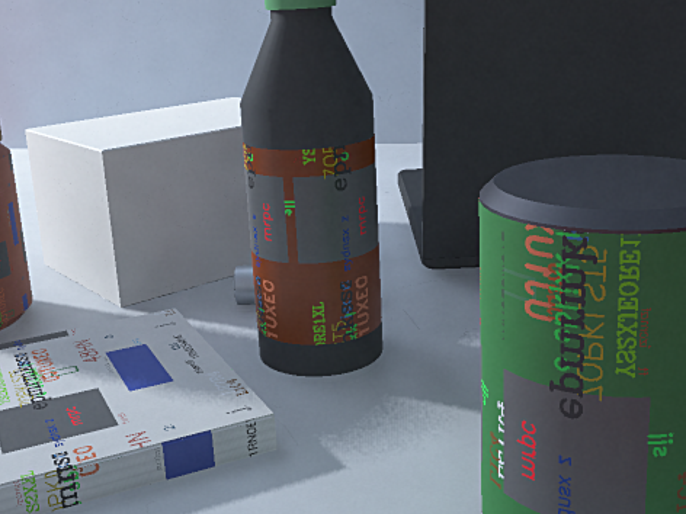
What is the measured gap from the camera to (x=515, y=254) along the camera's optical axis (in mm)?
246

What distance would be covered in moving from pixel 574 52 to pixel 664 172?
0.208m

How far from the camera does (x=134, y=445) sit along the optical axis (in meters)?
0.323

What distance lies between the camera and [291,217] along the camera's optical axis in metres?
0.383

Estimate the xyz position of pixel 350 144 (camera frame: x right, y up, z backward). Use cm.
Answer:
(0.3, 4.6, -37.9)

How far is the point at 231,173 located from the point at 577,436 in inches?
12.45

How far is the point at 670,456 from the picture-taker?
24.6 cm

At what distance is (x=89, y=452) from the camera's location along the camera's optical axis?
320 millimetres

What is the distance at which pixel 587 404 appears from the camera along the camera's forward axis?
0.244 metres

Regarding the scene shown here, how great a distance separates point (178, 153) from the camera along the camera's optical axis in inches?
19.59

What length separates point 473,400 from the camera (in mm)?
377

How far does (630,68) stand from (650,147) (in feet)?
0.159

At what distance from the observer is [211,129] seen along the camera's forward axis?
51.2 cm

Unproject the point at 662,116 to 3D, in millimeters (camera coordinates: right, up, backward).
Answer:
(163, 72, -479)

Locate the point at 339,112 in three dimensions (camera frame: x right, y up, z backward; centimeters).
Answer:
(-0.2, 5.8, -37.2)
